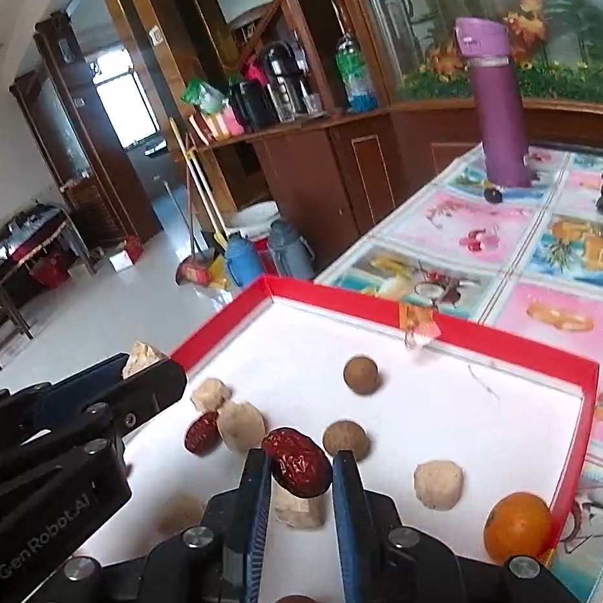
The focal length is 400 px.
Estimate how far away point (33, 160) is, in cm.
347.6
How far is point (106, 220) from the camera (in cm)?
338.7
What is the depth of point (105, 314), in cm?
239.0
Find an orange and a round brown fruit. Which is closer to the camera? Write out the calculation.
Orange: at (518, 525), depth ≈ 13.1 cm
Round brown fruit: at (342, 435), depth ≈ 19.8 cm
Depths: 13.1 < 19.8
Closer to the camera: orange
